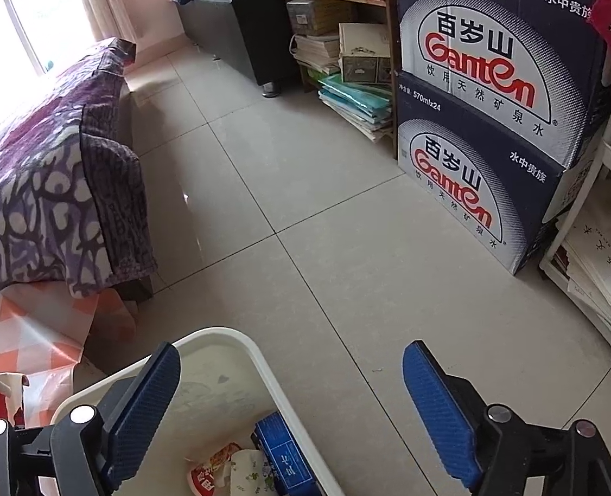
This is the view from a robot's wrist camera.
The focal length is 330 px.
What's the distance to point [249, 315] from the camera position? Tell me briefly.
Around 0.56 m.
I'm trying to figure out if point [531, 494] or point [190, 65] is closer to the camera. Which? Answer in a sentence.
It looks like point [531, 494] is nearer.
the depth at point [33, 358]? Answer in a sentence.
I'd say 0.28 m.
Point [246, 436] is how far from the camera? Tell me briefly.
Close to 0.41 m.
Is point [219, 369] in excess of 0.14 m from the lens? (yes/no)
Yes
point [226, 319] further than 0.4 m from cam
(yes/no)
Yes
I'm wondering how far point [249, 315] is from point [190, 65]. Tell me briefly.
Roughly 1.58 m.
